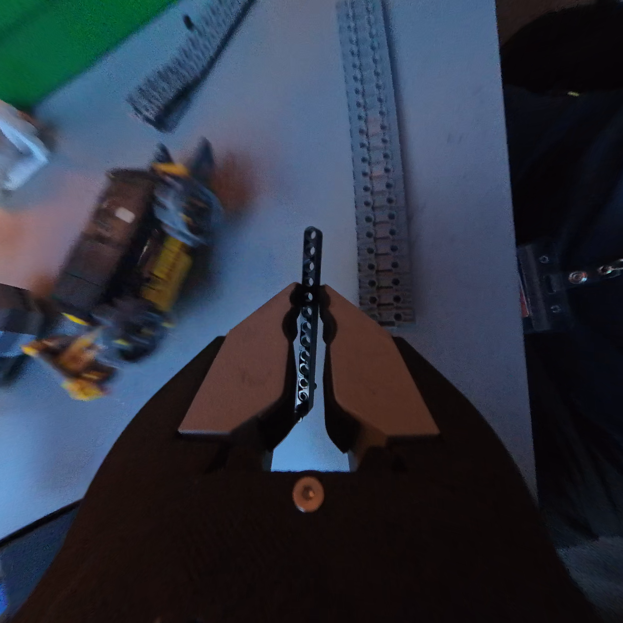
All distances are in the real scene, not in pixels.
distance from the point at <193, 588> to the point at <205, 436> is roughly 0.028 m
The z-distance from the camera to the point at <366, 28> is 0.216 m.
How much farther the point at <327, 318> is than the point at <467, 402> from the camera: 0.035 m.
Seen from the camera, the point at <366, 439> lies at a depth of 0.066 m.
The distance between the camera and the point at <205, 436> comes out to 0.064 m.
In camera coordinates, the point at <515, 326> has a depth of 0.170 m.
